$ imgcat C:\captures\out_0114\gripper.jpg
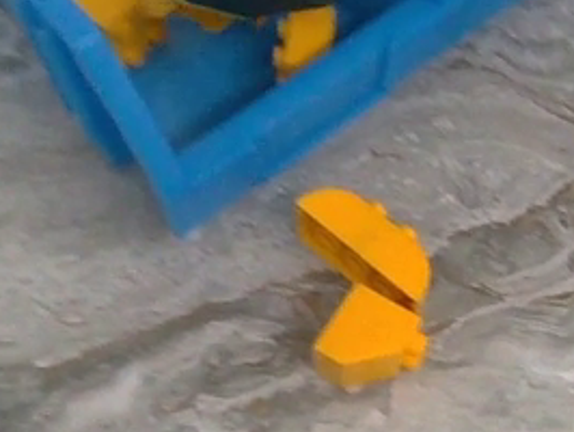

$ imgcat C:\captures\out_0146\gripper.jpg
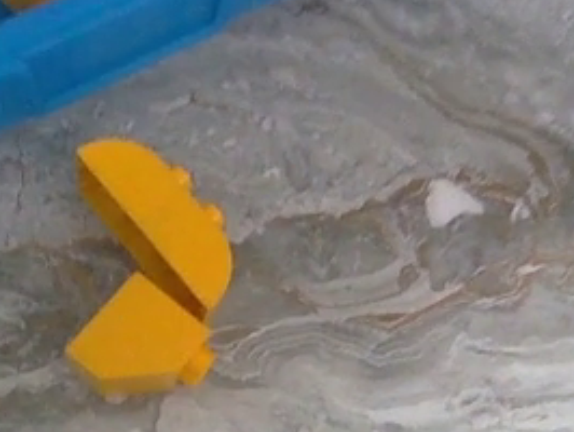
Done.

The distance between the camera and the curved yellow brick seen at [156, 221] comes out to 0.25 metres.
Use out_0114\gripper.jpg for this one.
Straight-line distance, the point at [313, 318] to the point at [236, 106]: 0.11 metres.
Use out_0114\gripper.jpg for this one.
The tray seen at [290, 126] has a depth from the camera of 0.34 metres.
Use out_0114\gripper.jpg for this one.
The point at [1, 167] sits 0.40 metres from the camera.
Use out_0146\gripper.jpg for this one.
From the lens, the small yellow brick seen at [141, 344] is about 0.24 metres away.
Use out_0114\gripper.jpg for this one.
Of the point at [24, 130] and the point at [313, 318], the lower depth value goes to the point at [313, 318].
